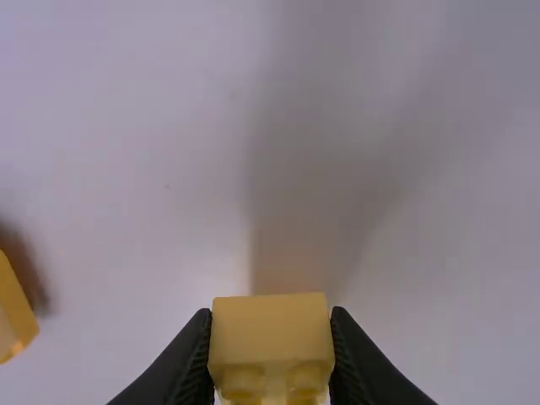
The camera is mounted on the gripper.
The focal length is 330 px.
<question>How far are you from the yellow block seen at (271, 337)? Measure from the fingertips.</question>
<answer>10 millimeters</answer>
